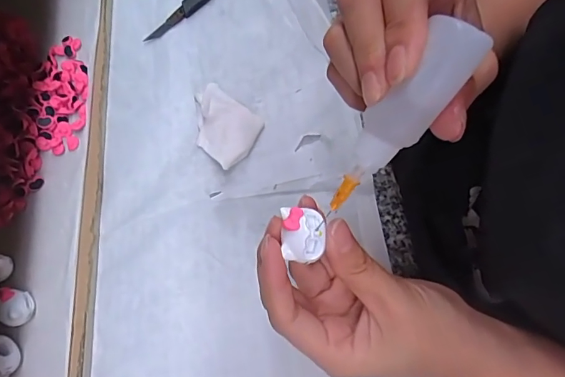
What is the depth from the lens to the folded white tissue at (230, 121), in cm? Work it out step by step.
Opposite edges: (196, 97), (256, 141)
Real size parallel to the image plane ≈ 5.8 cm
Apparent size = √((256 - 196)² + (141 - 97)²) = 74 px
Focal length ≈ 420 px
Distance = focal length · real size / apparent size = 420 · 5.8 / 74 = 32.9 cm
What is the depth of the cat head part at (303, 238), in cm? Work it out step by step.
Opposite edges: (303, 207), (303, 264)
Real size parallel to the image plane ≈ 2.6 cm
Apparent size = 264 - 207 = 57 px
Distance = focal length · real size / apparent size = 420 · 2.6 / 57 = 19.2 cm
